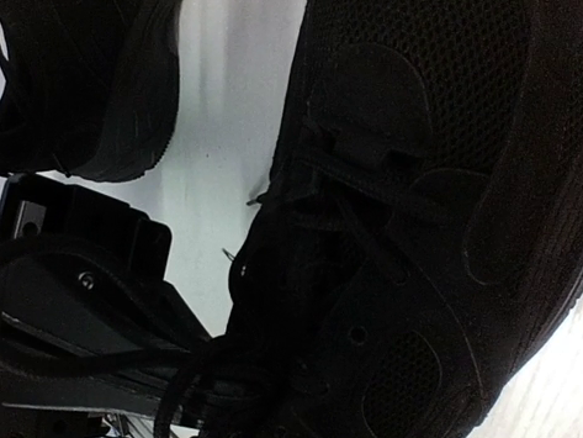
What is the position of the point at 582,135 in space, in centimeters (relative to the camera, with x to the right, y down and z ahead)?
(6.4, -1.9, 7.7)

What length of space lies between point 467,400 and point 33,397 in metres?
0.118

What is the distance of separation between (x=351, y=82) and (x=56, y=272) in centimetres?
9.3

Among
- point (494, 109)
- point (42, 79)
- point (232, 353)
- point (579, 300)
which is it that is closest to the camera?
point (494, 109)

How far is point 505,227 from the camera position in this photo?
0.082 metres

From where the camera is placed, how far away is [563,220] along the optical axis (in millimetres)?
84

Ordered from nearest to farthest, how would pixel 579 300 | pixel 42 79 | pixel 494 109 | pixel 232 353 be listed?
pixel 494 109, pixel 232 353, pixel 579 300, pixel 42 79

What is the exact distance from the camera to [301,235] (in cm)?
10.0

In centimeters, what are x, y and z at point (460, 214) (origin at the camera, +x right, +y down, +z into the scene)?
(3.4, -0.1, 8.2)

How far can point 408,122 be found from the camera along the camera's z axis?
0.083 meters

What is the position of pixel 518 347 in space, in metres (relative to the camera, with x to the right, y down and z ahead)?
(0.059, 0.032, 0.096)

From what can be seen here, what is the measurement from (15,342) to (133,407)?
0.150ft

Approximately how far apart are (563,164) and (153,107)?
0.724ft

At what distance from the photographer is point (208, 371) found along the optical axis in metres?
0.093

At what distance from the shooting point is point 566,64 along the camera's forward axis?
7.2 cm

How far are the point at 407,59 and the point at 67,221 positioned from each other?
125mm

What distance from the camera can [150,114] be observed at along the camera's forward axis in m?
0.240

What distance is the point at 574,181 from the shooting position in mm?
81

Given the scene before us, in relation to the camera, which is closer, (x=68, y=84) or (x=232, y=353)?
(x=232, y=353)

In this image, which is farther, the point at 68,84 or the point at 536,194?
the point at 68,84

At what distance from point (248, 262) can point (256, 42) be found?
0.127 meters

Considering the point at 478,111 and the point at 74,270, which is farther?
the point at 74,270

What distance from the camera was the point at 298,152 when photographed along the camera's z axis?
0.330ft
